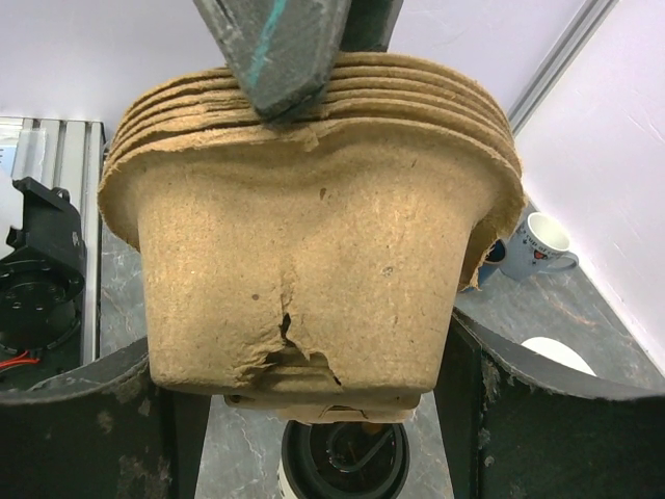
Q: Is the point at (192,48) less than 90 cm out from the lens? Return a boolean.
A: true
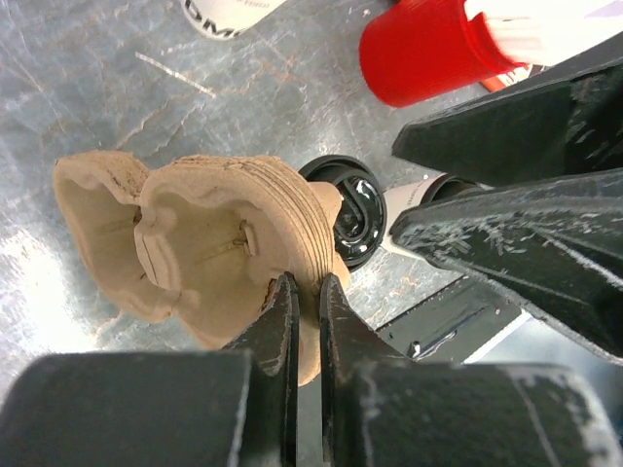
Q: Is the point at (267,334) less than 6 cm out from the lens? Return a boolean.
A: false
